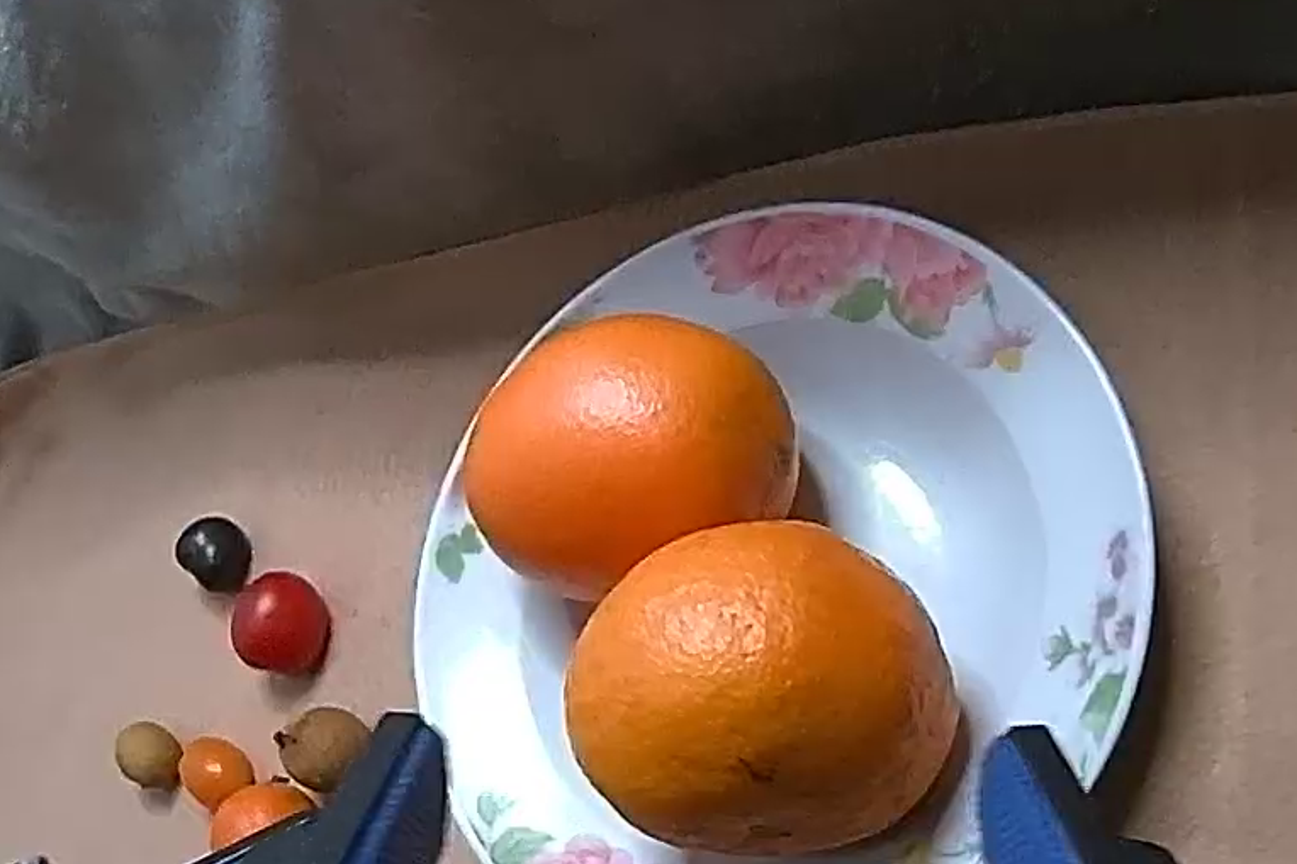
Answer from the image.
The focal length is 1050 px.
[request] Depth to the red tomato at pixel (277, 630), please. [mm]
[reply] ~307 mm
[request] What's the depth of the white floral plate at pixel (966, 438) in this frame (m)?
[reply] ~0.226 m
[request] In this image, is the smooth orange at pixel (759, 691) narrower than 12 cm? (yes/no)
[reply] yes
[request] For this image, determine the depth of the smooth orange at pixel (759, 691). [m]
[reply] ~0.167 m
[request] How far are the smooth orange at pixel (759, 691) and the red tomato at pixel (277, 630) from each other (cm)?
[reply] ~20.1 cm
